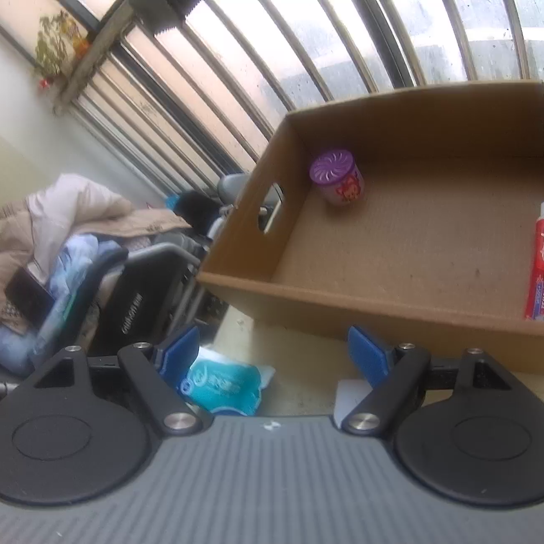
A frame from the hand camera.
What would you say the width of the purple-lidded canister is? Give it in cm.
roughly 6.2 cm

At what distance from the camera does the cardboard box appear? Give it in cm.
roughly 33.2 cm

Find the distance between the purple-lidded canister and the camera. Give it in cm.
roughly 42.3 cm

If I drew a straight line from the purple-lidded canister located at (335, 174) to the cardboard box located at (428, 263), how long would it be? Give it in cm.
roughly 17.8 cm

